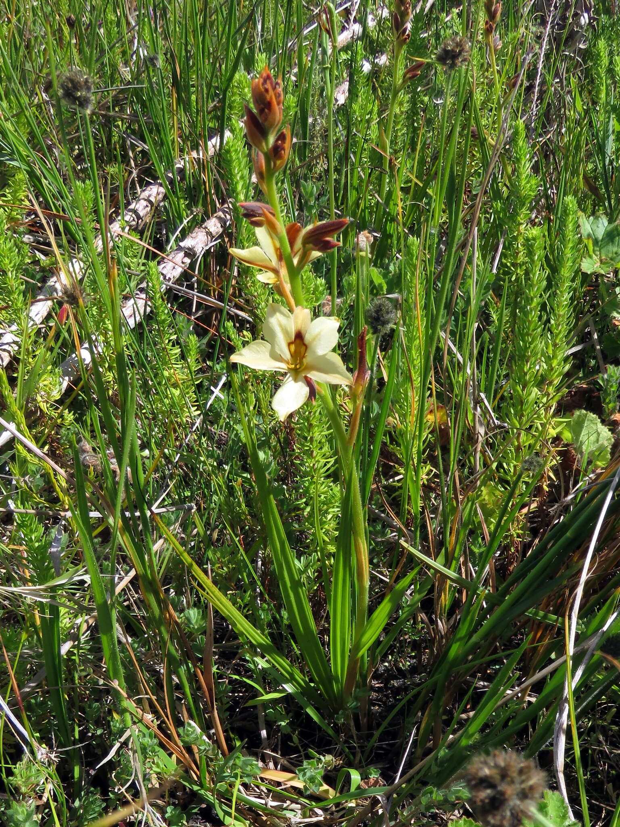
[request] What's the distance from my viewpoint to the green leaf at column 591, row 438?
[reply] Depth: 41.7 centimeters.
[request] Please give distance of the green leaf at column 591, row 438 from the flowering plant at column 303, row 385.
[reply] It comes to 17.8 centimeters.
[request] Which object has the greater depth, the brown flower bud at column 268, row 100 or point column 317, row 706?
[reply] I think point column 317, row 706.
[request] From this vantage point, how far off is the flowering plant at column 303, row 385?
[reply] About 30.7 centimeters.
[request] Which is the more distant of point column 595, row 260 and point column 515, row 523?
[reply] Point column 595, row 260 sits farther back.
